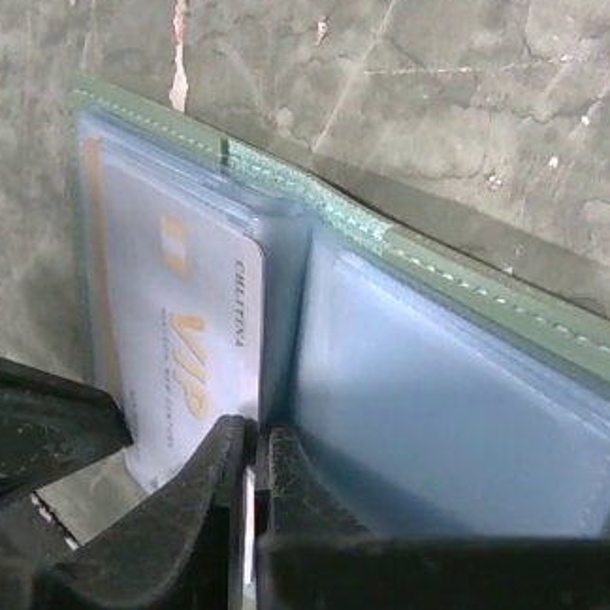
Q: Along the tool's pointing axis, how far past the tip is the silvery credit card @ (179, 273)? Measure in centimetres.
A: 2.5 cm
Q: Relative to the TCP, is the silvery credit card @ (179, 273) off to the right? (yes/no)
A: no
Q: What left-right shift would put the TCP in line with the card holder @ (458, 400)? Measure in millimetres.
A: 30 mm right
